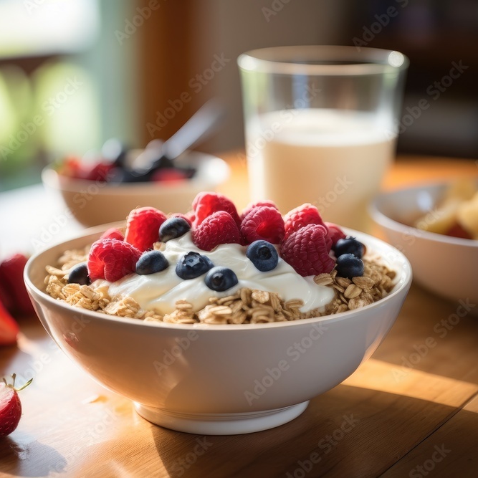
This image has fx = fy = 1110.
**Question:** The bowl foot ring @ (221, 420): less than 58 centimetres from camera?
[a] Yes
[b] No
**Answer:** [a] Yes

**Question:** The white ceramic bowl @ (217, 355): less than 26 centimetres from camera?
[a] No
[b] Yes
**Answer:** [a] No

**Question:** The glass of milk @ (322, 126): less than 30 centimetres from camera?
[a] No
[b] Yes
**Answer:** [a] No

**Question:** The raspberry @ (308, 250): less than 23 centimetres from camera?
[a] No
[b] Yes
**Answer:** [a] No

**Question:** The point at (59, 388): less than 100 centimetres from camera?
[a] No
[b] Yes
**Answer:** [b] Yes

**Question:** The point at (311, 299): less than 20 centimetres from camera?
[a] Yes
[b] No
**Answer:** [b] No

